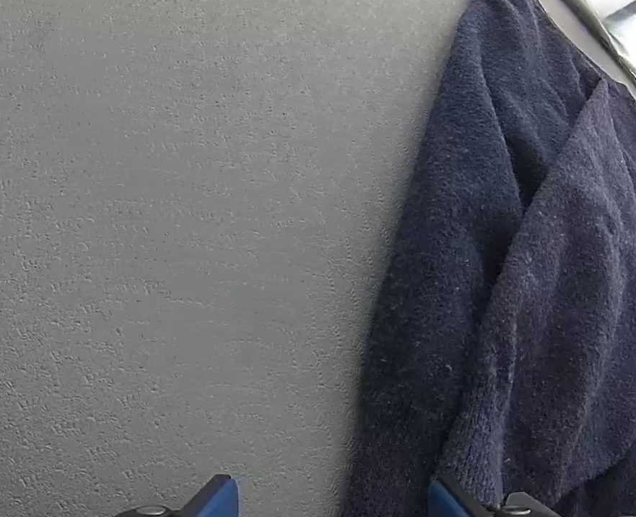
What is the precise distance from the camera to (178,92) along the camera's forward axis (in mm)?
220

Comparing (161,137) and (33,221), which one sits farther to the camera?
(161,137)

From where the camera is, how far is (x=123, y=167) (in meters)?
0.20

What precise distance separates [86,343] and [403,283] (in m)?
0.13

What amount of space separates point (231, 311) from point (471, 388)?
96mm

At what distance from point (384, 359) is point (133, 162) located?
0.412 feet

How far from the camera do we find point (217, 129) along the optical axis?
0.22m

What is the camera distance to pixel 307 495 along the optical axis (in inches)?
7.25

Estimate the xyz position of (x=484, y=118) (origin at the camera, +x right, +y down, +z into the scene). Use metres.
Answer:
(0.089, -0.080, 0.280)

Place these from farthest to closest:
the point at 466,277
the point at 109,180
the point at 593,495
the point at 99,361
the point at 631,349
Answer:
the point at 631,349 > the point at 593,495 > the point at 466,277 > the point at 109,180 > the point at 99,361

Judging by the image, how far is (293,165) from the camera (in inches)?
9.32

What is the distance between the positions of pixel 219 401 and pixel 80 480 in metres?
0.06

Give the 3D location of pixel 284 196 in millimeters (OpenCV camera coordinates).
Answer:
(-14, -27, 228)

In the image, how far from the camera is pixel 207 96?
227mm

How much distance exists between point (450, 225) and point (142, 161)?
0.13 meters

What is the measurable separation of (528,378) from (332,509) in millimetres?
109

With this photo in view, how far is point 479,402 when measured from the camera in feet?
0.63

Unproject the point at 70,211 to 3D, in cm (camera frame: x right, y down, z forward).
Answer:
(-8.8, -1.9, 17.8)

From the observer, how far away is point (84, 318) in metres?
0.17

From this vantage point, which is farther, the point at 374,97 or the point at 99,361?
the point at 374,97

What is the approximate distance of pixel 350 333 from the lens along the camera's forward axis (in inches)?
8.66

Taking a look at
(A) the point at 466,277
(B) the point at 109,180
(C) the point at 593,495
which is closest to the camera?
(B) the point at 109,180
